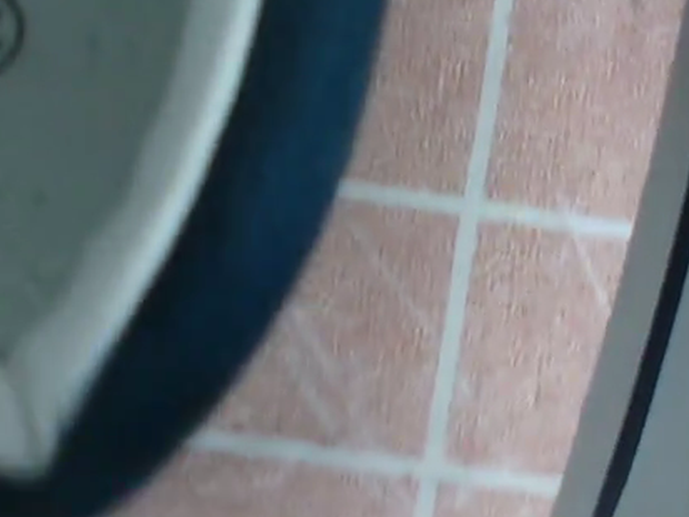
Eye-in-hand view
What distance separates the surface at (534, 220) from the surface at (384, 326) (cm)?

Straight line: 2.8 centimeters.

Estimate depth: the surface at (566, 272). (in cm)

Around 23.4 centimeters.

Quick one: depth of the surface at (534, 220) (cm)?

About 23.3 centimeters.

